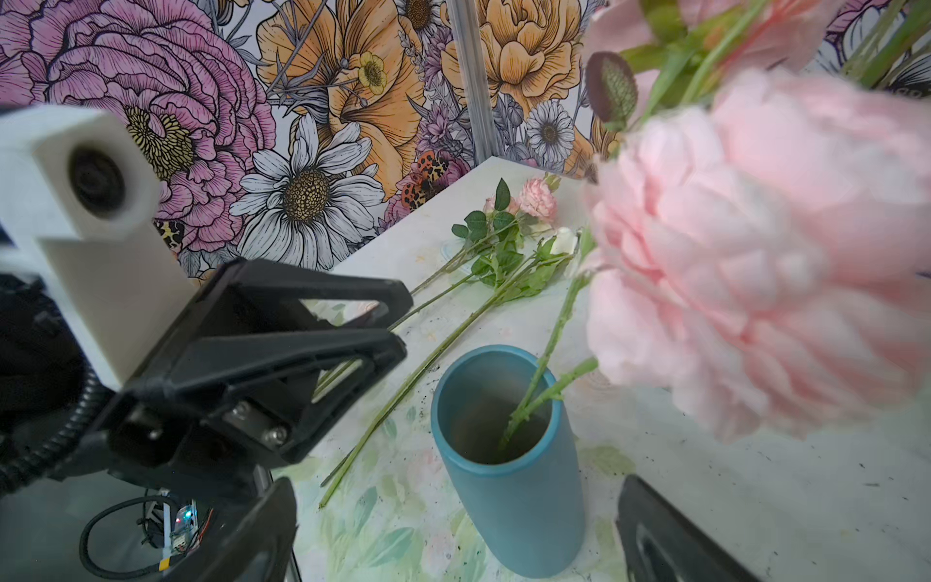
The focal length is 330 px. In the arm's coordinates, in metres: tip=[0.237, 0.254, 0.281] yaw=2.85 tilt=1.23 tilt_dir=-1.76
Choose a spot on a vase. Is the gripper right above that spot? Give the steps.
Vase: at (514, 484)
Where the gripper would land: below the picture
Offset right in the picture: about 0.011 m
Offset up in the picture: about 0.021 m
Picture right, in the arm's axes = (cos(yaw), sin(yaw)) = (cos(2.85), sin(2.85)) = (-0.958, 0.287)
Picture up, in the arm's axes = (-sin(yaw), cos(yaw)) = (-0.287, -0.958)
Move = offset right * picture right + offset up * picture up = 0.011 * (-0.958, 0.287) + 0.021 * (-0.287, -0.958) = (-0.017, -0.017) m
Target = tip + move = (0.237, 0.254) + (-0.017, -0.017) = (0.220, 0.237) m
Length of the move = sqrt((-0.017)^2 + (-0.017)^2) = 0.024 m
Lined up (within 0.02 m)? 0.024 >= 0.02, so no
